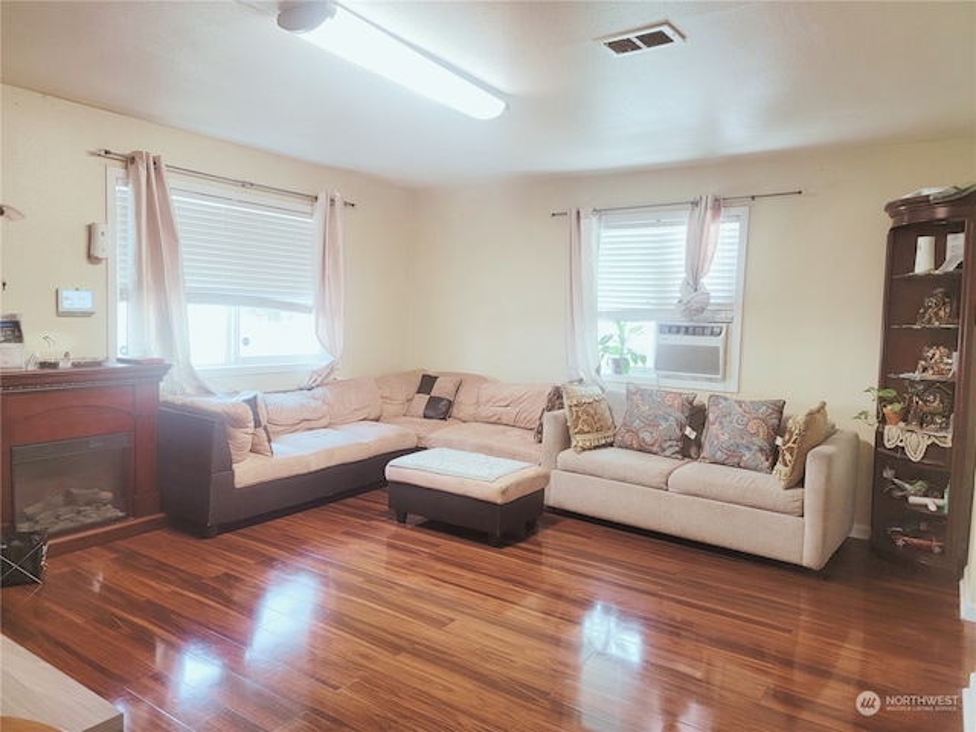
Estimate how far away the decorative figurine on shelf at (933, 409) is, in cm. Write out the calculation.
Opposite edges: (931, 381), (931, 430)
Physical size ≈ 28.9 cm
Apparent size = 430 − 381 = 49 px
Focal length ≈ 650 px
Distance = focal length × physical size / apparent size = 650 × 28.9 / 49 = 383.4 cm
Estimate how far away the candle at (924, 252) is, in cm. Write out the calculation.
Opposite edges: (927, 235), (923, 273)
Physical size ≈ 22.3 cm
Apparent size = √((927 − 923)² + (273 − 235)²) = 38 px
Distance = focal length × physical size / apparent size = 650 × 22.3 / 38 = 381.4 cm
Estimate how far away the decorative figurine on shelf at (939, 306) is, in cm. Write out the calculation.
Opposite edges: (916, 315), (957, 315)
Physical size ≈ 24.1 cm
Apparent size = 957 − 916 = 41 px
Distance = focal length × physical size / apparent size = 650 × 24.1 / 41 = 382.1 cm
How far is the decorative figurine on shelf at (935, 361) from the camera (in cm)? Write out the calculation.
Opposite edges: (917, 362), (954, 362)
Physical size ≈ 22.3 cm
Apparent size = 954 − 917 = 37 px
Distance = focal length × physical size / apparent size = 650 × 22.3 / 37 = 391.8 cm
